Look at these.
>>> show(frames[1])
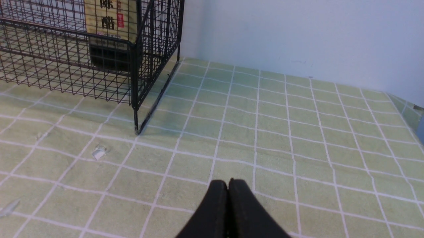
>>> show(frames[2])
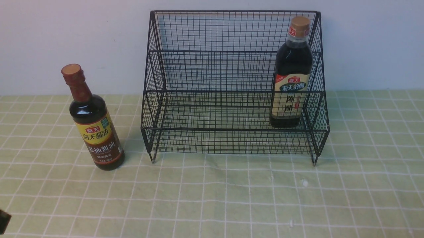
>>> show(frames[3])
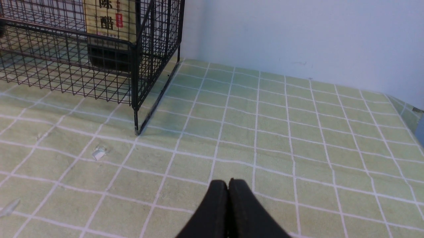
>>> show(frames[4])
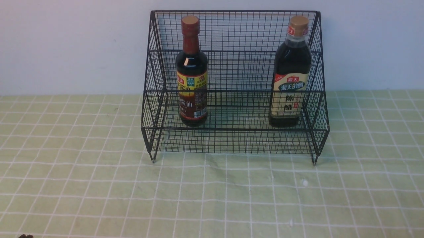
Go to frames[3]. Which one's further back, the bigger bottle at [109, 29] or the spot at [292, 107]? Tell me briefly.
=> The spot at [292, 107] sits farther back.
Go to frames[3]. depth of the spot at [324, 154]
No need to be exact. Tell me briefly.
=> 42 centimeters or so.
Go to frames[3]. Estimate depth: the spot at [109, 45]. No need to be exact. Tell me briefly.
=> 40 centimeters, roughly.
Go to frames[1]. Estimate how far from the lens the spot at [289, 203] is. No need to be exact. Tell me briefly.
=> Its depth is about 33 centimeters.
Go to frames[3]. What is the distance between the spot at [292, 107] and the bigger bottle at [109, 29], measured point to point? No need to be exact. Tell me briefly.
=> 31 centimeters
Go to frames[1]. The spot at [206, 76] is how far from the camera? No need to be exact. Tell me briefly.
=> Close to 54 centimeters.
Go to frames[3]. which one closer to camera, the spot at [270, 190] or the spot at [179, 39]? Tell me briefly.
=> Closer: the spot at [270, 190]
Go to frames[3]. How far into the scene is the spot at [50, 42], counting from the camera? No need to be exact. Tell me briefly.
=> 52 centimeters or so.
